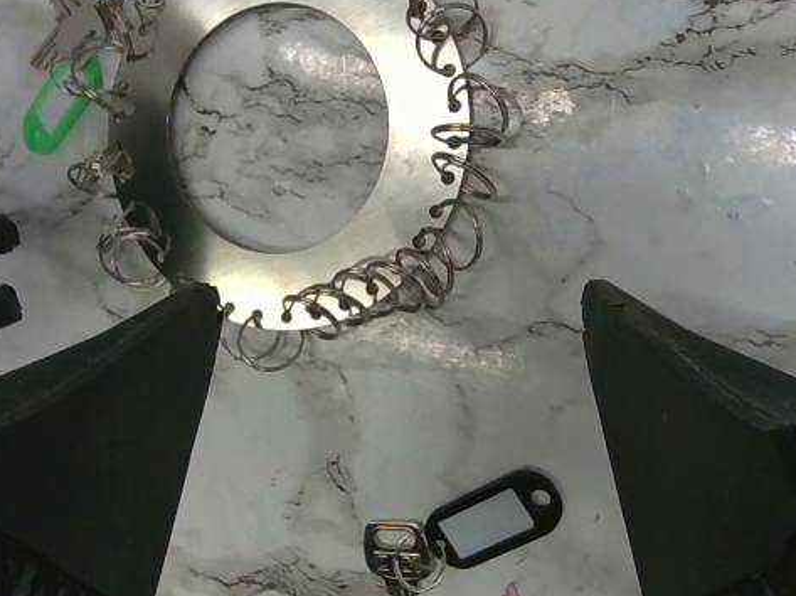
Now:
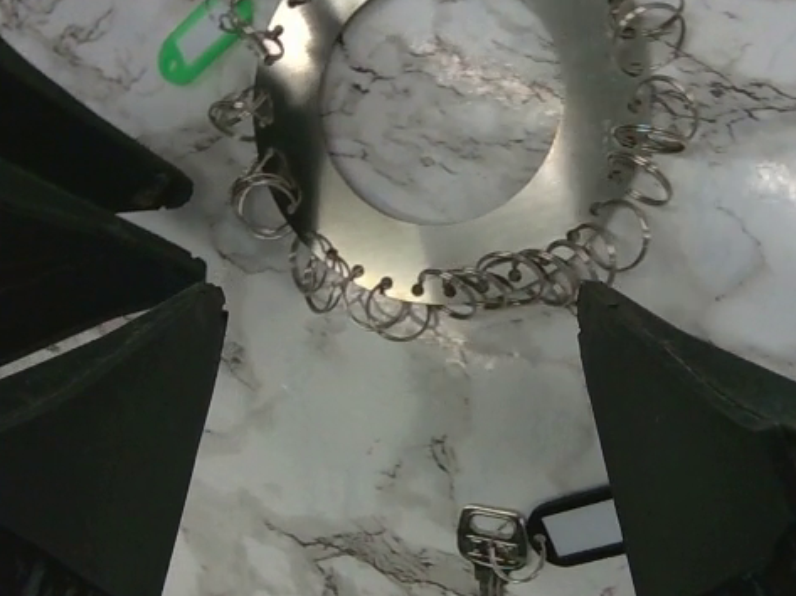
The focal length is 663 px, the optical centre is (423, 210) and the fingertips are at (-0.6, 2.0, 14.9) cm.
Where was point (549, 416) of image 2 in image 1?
[428, 422]
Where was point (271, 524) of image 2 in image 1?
[196, 570]
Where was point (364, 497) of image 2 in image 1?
[275, 529]
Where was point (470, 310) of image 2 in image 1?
[337, 329]
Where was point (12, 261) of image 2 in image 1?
out of view
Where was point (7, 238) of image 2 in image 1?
out of view
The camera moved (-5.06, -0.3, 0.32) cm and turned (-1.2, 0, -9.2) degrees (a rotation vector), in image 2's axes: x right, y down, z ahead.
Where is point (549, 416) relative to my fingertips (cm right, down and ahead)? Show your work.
Match in image 1: (428, 422)
Lens distortion: small
With the camera's turn undone = (428, 422) rotated by (1.2, 0, 9.2) degrees = (395, 405)
Disparity in x = 395 − 549 = -154 px
Pixels from centre = 395 − 423 = -28 px
Depth = (focal length × move right − pixels from centre × move ahead) ÷ disparity = (663 × (-5.06) − (-28) × 0.32) ÷ (-154) = (-3354.78 − (-8.96)) ÷ (-154) = -3345.82 ÷ (-154) = 21.7 cm
Right of the camera = (x − centre x) × depth ÷ focal length = (549 − 423) × 21.7 ÷ 663 = 4.1 cm
Down from the camera = (y − centre y) × depth ÷ focal length = (416 − 210) × 21.7 ÷ 663 = 6.7 cm
From the fingertips = (right, down, depth) − fingertips = (4.1, 6.7, 21.7) − (-0.6, 2.0, 14.9) = (4.7, 4.7, 6.8) cm
Would the fingertips close on that exact spot? no
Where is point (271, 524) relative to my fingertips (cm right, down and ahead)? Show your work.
Match in image 1: (196, 570)
Lens distortion: small
With the camera's turn undone = (196, 570) rotated by (1.2, 0, 9.2) degrees = (145, 512)
Disparity in x = 145 − 271 = -126 px
Pixels from centre = 145 − 423 = -278 px
Depth = (focal length × move right − pixels from centre × move ahead) ÷ disparity = (663 × (-5.06) − (-278) × 0.32) ÷ (-126) = (-3354.78 − (-88.96)) ÷ (-126) = -3265.82 ÷ (-126) = 25.9 cm
Right of the camera = (x − centre x) × depth ÷ focal length = (271 − 423) × 25.9 ÷ 663 = -5.9 cm
Down from the camera = (y − centre y) × depth ÷ focal length = (524 − 210) × 25.9 ÷ 663 = 12.3 cm
From the fingertips = (right, down, depth) − fingertips = (-5.9, 12.3, 25.9) − (-0.6, 2.0, 14.9) = (-5.3, 10.3, 11.0) cm
Would the fingertips close on that exact spot? no
